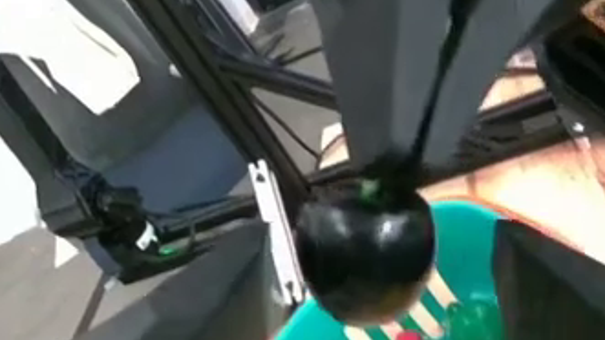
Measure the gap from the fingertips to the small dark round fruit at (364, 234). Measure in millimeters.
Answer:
Looks like 12 mm.
